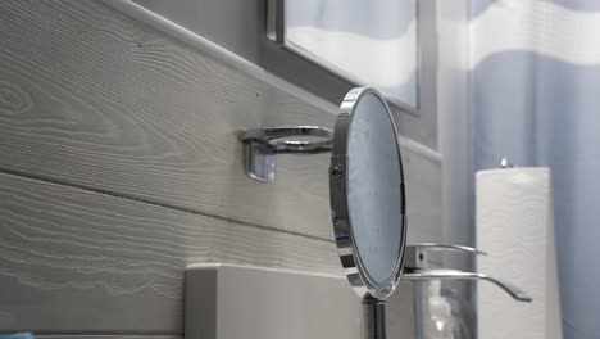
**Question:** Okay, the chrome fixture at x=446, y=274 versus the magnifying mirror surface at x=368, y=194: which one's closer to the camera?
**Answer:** magnifying mirror surface

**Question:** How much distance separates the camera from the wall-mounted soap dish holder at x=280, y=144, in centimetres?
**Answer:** 129.0

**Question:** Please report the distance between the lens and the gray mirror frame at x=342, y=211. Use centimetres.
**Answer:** 110.7

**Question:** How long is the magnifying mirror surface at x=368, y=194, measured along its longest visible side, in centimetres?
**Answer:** 17.3

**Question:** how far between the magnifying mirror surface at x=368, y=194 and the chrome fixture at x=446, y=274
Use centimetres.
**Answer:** 22.2

